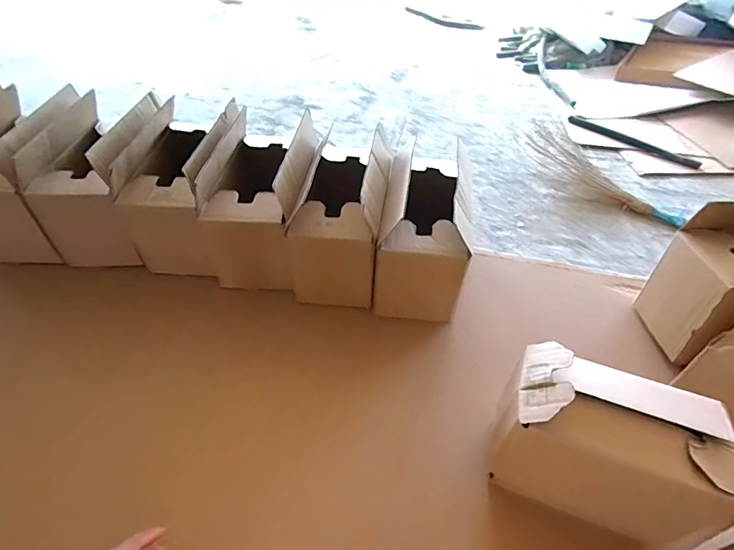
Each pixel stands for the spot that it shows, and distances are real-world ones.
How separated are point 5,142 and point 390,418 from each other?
2.247 ft

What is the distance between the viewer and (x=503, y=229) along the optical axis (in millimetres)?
2046

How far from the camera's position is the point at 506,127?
262.3 cm

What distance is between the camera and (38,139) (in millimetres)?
645

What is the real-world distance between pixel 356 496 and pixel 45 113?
750mm

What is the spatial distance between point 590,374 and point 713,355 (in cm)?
24.1

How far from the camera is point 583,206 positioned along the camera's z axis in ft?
7.096

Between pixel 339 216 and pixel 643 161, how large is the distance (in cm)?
244.7

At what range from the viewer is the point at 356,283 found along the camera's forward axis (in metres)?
0.684

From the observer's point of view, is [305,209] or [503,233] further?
[503,233]

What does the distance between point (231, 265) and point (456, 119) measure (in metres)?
2.293

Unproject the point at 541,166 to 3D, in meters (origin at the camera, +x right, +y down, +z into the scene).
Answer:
(0.929, -0.577, 2.308)

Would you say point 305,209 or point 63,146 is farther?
point 63,146

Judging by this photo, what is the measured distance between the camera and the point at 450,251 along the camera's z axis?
0.614 m

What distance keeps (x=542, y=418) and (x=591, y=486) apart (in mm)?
91

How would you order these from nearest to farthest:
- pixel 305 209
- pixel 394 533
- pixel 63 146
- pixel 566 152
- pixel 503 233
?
pixel 394 533
pixel 305 209
pixel 63 146
pixel 503 233
pixel 566 152

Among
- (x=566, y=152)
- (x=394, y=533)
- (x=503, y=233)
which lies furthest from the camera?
(x=566, y=152)

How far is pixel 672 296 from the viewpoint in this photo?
65.7 cm

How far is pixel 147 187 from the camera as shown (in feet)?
2.190

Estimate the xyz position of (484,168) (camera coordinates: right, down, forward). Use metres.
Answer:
(0.634, -0.574, 2.342)

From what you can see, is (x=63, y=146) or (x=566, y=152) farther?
(x=566, y=152)

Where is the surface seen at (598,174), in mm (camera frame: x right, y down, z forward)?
(1172, -512, 2201)

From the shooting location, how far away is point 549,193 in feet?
7.383
